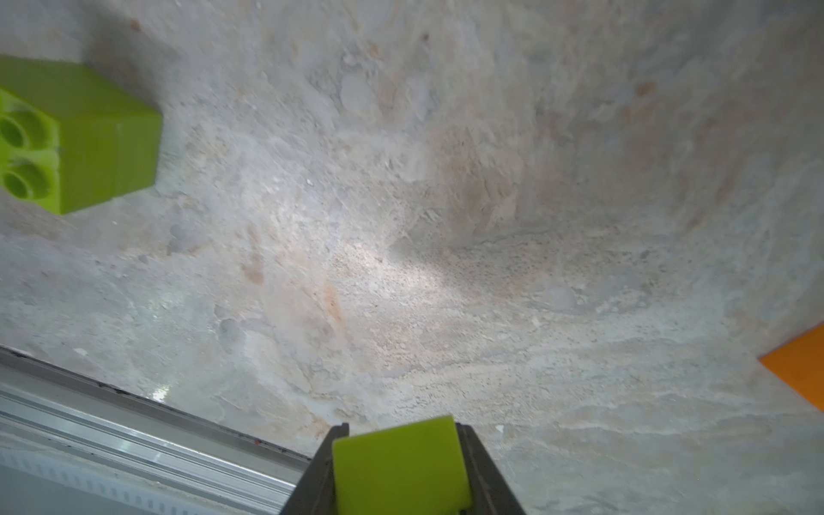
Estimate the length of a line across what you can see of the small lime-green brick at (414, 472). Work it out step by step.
True size ≈ 3.1 cm
Opposite edges: (335, 489), (464, 462)
Size in the image = sqrt((464 - 335)^2 + (489 - 462)^2) = 132 px
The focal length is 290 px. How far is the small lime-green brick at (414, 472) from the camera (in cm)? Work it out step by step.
Distance = focal length * true size / size in the image = 290 * 3.1 / 132 = 6.8 cm
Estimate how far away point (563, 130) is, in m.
0.11
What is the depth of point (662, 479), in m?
0.19
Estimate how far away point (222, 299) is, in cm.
16.2
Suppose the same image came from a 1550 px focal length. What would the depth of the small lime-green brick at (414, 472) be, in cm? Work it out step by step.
Distance = focal length * true size / size in the image = 1550 * 3.1 / 132 = 36.4 cm
